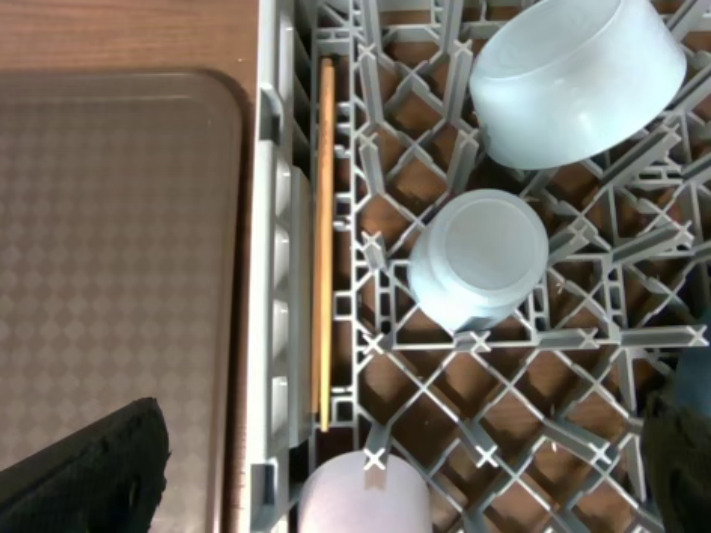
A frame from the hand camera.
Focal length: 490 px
To point right at the white bowl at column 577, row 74, I need to shift 8.8 cm to the right and 5.5 cm up.
The white bowl lies at roughly 23.6 cm from the camera.
